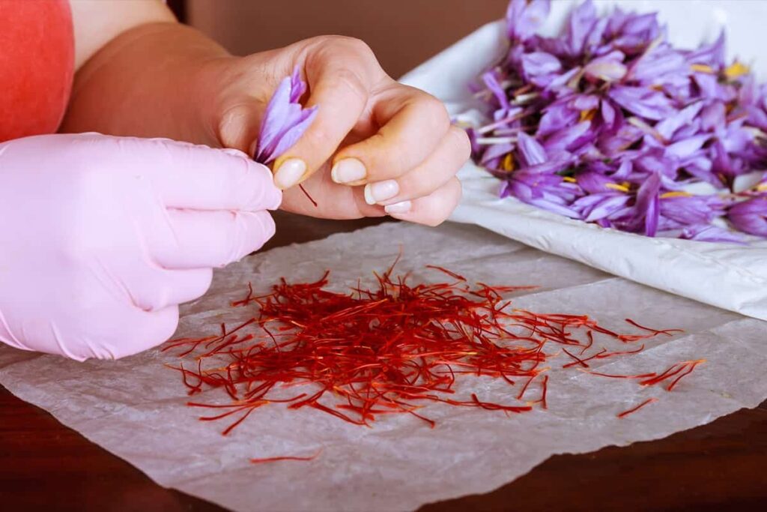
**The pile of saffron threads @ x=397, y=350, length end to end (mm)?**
212 millimetres, roughly.

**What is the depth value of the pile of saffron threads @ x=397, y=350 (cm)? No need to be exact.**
Approximately 49 centimetres.

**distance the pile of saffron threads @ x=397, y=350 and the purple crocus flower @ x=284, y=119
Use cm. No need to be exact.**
It's about 10 centimetres.

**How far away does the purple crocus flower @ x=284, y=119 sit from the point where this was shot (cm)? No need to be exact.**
It's roughly 46 centimetres from the lens.

